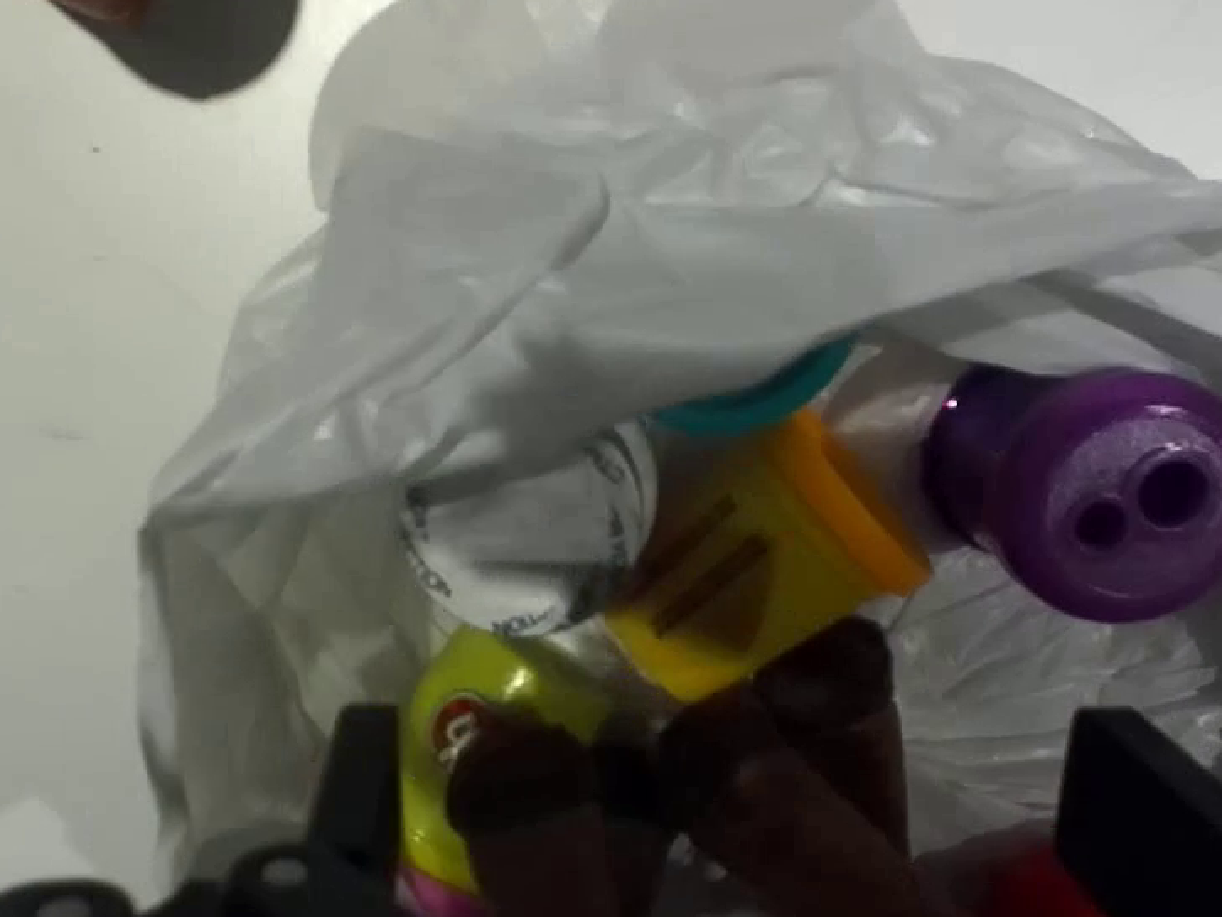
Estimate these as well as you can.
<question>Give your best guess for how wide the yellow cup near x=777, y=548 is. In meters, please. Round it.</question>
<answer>0.04 meters</answer>
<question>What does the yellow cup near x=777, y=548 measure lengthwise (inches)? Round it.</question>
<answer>2 inches</answer>
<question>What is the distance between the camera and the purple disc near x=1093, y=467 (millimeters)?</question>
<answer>214 millimeters</answer>
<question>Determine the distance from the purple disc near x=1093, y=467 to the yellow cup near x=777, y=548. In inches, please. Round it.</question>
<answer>2 inches</answer>
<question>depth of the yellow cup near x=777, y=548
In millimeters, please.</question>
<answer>236 millimeters</answer>
